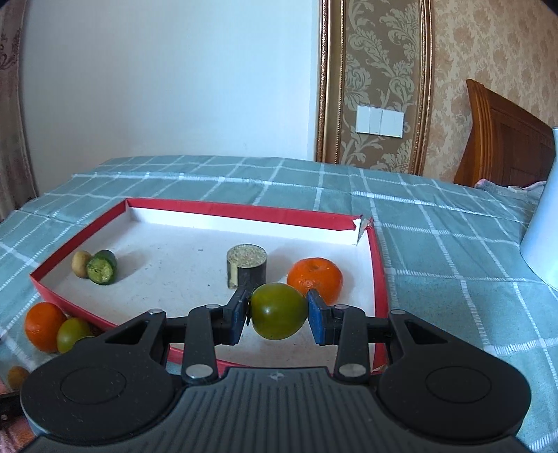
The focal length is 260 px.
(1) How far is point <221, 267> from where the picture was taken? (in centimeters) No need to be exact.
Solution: 25 centimeters
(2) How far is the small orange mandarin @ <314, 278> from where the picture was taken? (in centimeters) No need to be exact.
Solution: 19 centimeters
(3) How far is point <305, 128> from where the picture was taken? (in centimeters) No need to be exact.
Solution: 82 centimeters
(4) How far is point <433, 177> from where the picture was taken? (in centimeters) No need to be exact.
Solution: 90 centimeters
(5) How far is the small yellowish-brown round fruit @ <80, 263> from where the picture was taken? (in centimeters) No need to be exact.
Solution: 21 centimeters
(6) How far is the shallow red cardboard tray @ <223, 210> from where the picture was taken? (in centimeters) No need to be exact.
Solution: 30 centimeters
